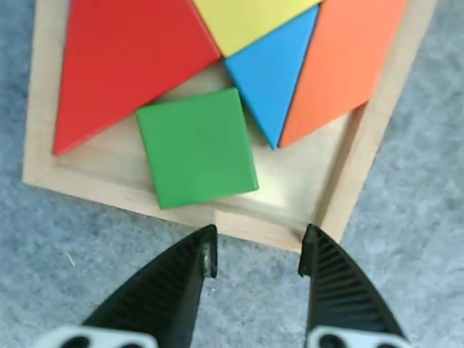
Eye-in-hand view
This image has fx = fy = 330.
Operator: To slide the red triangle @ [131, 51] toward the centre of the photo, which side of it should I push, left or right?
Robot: Left.
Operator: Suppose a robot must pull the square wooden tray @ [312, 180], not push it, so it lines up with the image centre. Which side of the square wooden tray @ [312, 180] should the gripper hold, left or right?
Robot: Left.
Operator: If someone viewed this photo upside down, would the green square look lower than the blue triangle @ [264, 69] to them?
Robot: No.
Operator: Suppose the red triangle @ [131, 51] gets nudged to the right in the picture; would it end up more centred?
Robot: Yes.
